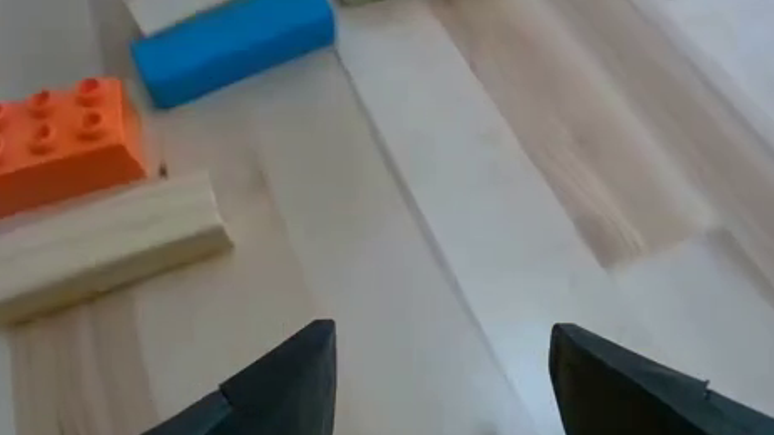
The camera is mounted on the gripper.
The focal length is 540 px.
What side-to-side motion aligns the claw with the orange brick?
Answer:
13.1 cm to the left
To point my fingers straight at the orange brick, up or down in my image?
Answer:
up
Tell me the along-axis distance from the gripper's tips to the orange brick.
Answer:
7.7 cm
